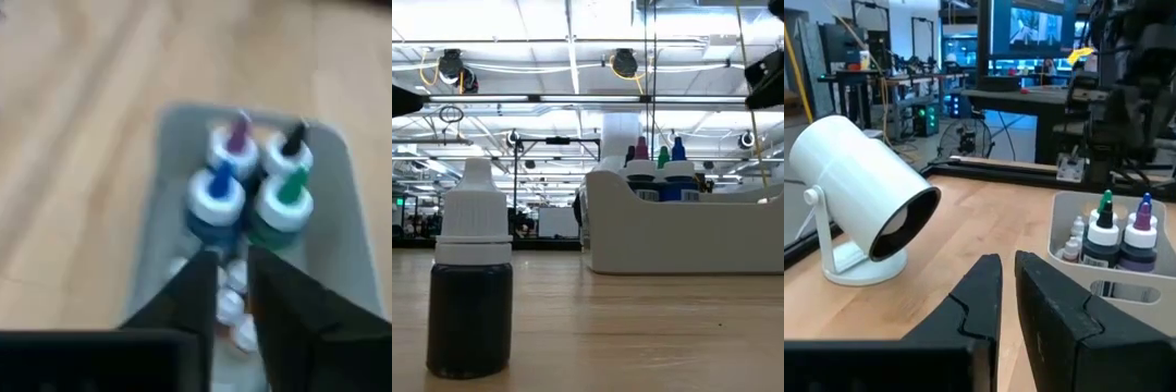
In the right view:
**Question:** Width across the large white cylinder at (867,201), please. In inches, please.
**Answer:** 6

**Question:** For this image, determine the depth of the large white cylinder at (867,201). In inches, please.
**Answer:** 14

